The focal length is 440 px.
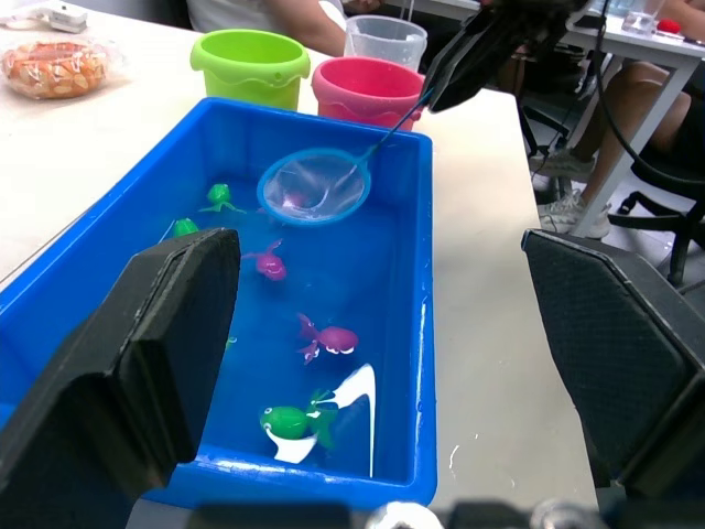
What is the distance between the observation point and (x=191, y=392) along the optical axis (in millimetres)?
67

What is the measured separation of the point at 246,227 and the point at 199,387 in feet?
0.830

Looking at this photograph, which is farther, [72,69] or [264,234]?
[72,69]

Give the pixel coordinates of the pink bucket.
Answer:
[370,92]

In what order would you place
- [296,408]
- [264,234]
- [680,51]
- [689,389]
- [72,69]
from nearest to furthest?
[689,389], [296,408], [264,234], [72,69], [680,51]

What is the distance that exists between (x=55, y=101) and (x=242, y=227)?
0.321 metres

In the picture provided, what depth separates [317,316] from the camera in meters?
0.257

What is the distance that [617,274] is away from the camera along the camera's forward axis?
68mm

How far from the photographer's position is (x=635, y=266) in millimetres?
70

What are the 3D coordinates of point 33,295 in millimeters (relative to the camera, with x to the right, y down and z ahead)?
(-133, 13, 180)

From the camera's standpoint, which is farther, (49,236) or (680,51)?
(680,51)

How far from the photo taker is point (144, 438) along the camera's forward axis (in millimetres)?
60

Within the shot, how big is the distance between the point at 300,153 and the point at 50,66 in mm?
325

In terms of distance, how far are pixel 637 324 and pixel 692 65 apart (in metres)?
1.297

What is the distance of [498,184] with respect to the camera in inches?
17.67

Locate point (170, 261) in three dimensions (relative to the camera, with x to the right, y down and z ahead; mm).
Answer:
(-29, 0, 70)

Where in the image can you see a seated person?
[627, 101]

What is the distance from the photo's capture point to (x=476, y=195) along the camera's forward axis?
41.9 cm

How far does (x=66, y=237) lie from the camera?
201mm
